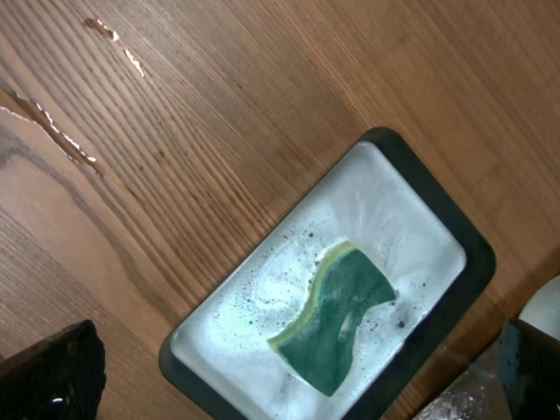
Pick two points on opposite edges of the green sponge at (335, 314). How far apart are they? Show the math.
Physical size ~ 12.0 cm
Edges: (298, 372), (371, 262)
Size in pixels = sqrt((371 - 298)**2 + (372 - 262)**2) = 132 px
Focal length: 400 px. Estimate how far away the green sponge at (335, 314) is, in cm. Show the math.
Distance = focal length * physical size / size in pixels = 400 * 12.0 / 132 = 36.4 cm
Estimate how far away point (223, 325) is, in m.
0.339
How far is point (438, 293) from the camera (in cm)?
39.7
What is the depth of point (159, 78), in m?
0.326
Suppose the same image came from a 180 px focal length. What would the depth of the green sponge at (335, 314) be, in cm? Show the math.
Distance = focal length * physical size / size in pixels = 180 * 12.0 / 132 = 16.4 cm
